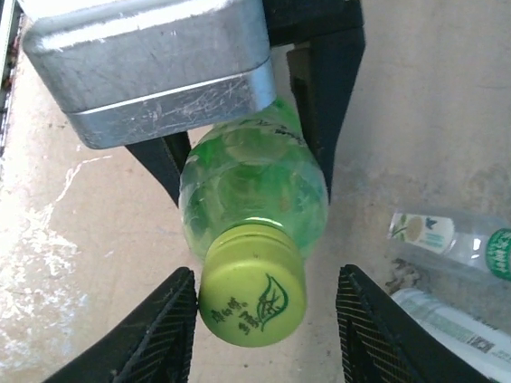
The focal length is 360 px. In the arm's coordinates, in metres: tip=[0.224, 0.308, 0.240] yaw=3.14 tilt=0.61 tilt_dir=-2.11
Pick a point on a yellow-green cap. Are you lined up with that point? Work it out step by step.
Yellow-green cap: pixel (253, 287)
Where the gripper would land if lowered straight down: (267, 284)
Error right in the picture ≈ -0.005 m
Error up in the picture ≈ 0.001 m
Picture right, in the arm's axes = (cos(yaw), sin(yaw)) = (cos(3.14), sin(3.14)) = (-1.000, 0.002)
Picture up, in the arm's axes = (-sin(yaw), cos(yaw)) = (-0.002, -1.000)
Move = error right × picture right + error up × picture up = -0.005 × (-1.000, 0.002) + 0.001 × (-0.002, -1.000) = (0.005, -0.001) m
New position = tip + move = (0.224, 0.308) + (0.005, -0.001) = (0.229, 0.307) m
Distance to move = √(0.005² + (-0.001)²) = 0.005 m
Lined up (within 0.02 m)? 0.005 < 0.02, so yes
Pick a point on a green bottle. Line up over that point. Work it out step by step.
Green bottle: pixel (255, 199)
Where the gripper would land if lowered straight down: (267, 284)
Error right in the picture ≈ 0.004 m
Error up in the picture ≈ 0.022 m
Picture right, in the arm's axes = (cos(yaw), sin(yaw)) = (cos(3.14), sin(3.14)) = (-1.000, 0.002)
Picture up, in the arm's axes = (-sin(yaw), cos(yaw)) = (-0.002, -1.000)
Move = error right × picture right + error up × picture up = 0.004 × (-1.000, 0.002) + 0.022 × (-0.002, -1.000) = (-0.004, -0.022) m
New position = tip + move = (0.224, 0.308) + (-0.004, -0.022) = (0.220, 0.286) m
Distance to move = √((-0.004)² + (-0.022)²) = 0.022 m
Lined up before the move (within 0.02 m)? 0.022 ≥ 0.02, so no
